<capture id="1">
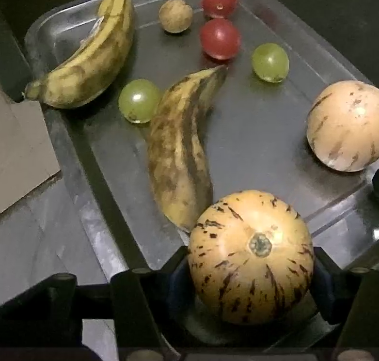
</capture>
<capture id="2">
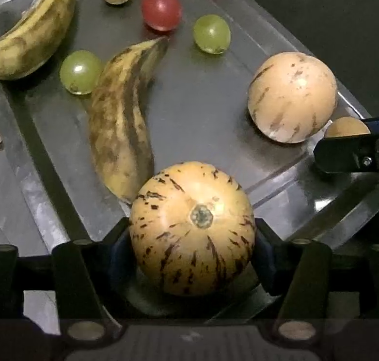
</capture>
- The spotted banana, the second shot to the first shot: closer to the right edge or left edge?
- Right edge
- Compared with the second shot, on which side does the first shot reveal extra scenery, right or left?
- Left
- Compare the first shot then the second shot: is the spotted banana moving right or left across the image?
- Left
